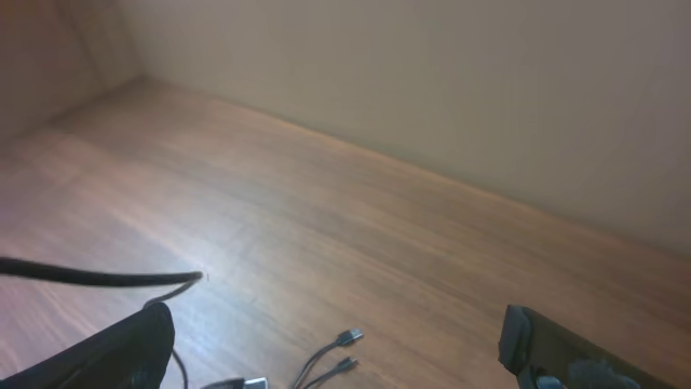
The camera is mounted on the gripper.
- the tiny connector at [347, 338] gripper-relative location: Right: 5 mm, down: 282 mm, forward: 257 mm
